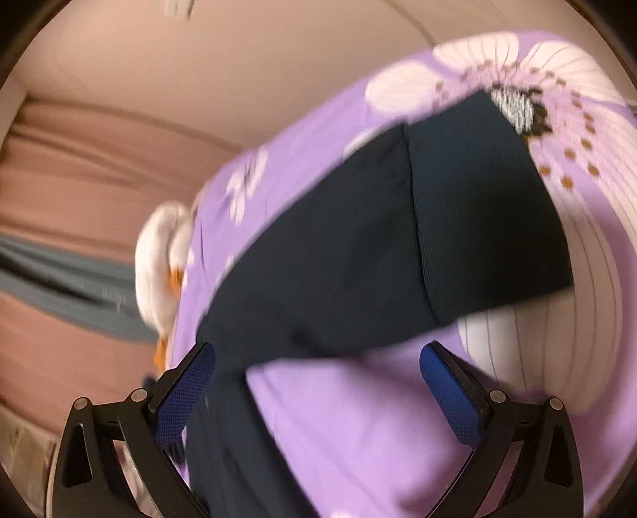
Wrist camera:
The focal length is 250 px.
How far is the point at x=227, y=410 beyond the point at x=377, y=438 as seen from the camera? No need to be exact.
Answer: 17 centimeters
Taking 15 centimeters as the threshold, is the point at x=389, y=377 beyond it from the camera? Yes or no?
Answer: no
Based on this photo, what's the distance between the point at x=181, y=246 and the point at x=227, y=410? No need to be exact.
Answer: 64 centimeters
